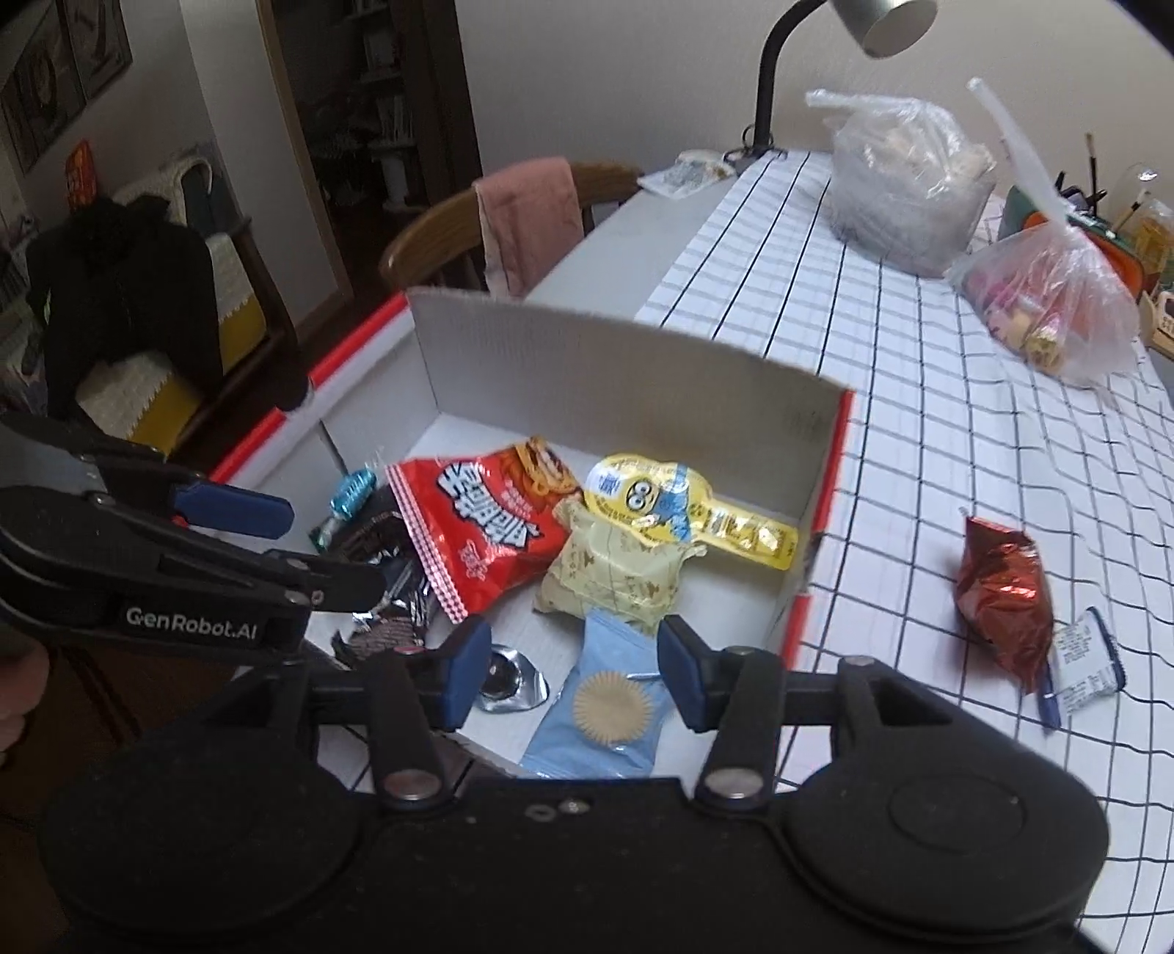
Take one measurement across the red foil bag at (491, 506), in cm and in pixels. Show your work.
Physical size ≈ 7.5 cm
Edges: (469, 457), (526, 581)
Size in the image = √((526 - 469)² + (581 - 457)²) = 136 px
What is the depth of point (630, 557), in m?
0.258
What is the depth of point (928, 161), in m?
0.424
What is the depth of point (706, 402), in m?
0.288
